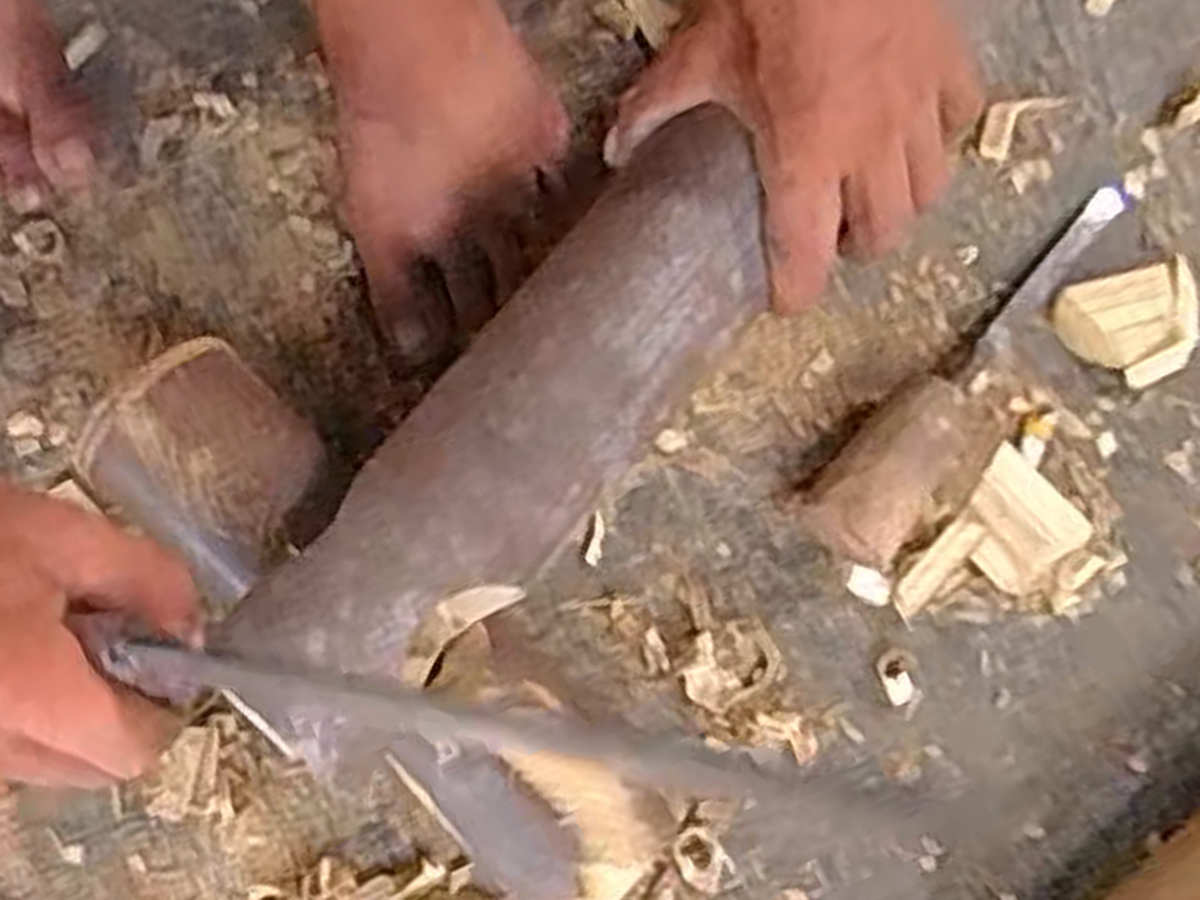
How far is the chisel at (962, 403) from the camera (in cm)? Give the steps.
Edges: (1134, 194), (822, 544)
Actual size ≈ 20.2 cm
Apparent size = √((1134 - 822)² + (544 - 194)²) = 469 px
Focal length ≈ 1270 px
Distance = focal length · actual size / apparent size = 1270 · 20.2 / 469 = 54.7 cm
